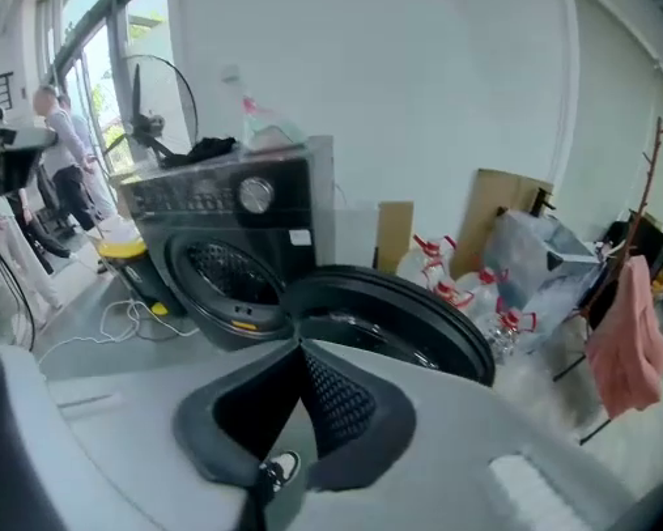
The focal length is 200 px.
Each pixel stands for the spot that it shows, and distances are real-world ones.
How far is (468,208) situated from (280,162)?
1179 millimetres

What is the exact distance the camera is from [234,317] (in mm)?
707

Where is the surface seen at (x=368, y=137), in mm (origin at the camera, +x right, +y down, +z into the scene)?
(200, -628, 876)

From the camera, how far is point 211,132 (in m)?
0.887

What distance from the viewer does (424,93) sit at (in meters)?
0.706

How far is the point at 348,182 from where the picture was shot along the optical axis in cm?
104.1

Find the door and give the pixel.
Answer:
[392,314]

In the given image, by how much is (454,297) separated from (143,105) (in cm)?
165.1

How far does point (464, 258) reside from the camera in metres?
1.261

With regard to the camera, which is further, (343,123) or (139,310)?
(139,310)

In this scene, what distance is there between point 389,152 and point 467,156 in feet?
1.413

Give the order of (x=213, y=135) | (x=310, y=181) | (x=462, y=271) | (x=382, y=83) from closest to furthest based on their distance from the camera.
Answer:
(x=310, y=181) → (x=382, y=83) → (x=213, y=135) → (x=462, y=271)

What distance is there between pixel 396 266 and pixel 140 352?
1.691 meters

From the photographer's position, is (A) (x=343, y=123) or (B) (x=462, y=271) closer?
(A) (x=343, y=123)

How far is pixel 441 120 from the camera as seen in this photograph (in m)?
0.778

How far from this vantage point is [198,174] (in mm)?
318

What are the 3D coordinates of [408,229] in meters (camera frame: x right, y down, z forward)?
(0.463, -0.207, 1.152)

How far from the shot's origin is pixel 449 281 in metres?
0.674
